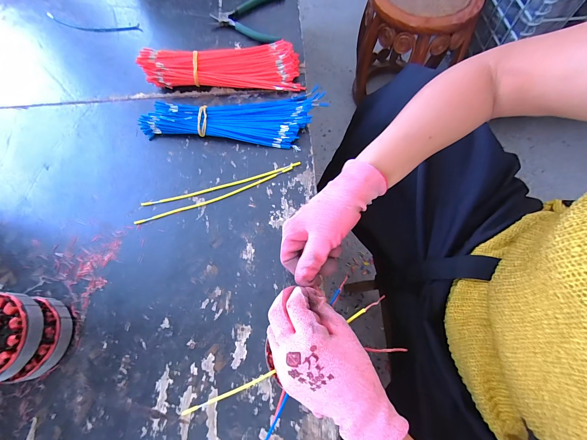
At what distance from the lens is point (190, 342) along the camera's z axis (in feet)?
1.059

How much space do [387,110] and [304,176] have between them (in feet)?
0.671

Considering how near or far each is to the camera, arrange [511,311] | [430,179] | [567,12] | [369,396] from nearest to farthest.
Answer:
[369,396], [511,311], [430,179], [567,12]

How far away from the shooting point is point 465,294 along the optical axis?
0.371 m

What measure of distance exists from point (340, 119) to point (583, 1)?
2.238 ft

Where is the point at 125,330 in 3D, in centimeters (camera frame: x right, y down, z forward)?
(-20.2, 13.3, 33.1)

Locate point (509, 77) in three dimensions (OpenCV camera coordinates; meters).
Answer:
(0.214, -0.142, 0.274)

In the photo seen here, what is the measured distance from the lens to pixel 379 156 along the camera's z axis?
283 mm

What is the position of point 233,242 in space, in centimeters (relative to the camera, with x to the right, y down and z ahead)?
(-7.9, 3.0, 36.3)

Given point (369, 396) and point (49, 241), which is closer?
point (369, 396)

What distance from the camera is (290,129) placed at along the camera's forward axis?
40.5cm

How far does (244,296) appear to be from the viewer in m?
0.338

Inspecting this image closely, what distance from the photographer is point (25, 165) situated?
0.418 metres

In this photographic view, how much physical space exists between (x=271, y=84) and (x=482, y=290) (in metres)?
0.426

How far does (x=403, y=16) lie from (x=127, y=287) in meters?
0.917

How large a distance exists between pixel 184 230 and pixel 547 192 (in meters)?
1.216

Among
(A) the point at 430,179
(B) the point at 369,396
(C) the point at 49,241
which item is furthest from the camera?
(A) the point at 430,179

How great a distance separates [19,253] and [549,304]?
0.612 metres

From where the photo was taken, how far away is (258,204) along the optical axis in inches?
14.95

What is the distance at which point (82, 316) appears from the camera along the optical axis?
1.115 feet

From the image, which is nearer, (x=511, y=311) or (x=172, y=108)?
(x=511, y=311)

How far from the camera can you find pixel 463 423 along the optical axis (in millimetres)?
342

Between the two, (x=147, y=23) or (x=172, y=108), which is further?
(x=147, y=23)
